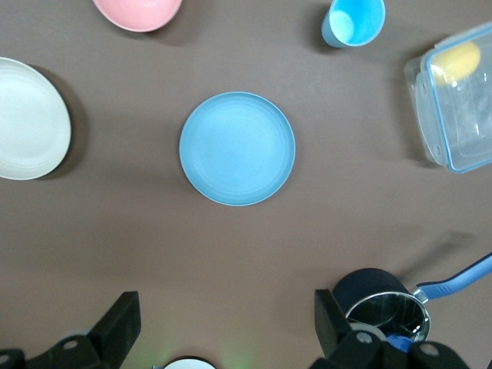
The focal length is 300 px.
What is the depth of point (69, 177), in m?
0.54
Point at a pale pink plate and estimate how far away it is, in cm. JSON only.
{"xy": [137, 15], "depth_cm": 45.5}
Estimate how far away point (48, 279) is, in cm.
59.8
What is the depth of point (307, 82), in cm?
51.2
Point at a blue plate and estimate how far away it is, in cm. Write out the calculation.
Location: (238, 142)
Edge pixels: (196, 108), (277, 189)
Span in the image = sqrt((277 - 196)**2 + (189 - 108)**2) = 115 px
Real span ~ 20.3 cm
Depth = focal length * real span / span in the image = 300 * 20.3 / 115 = 53.0 cm
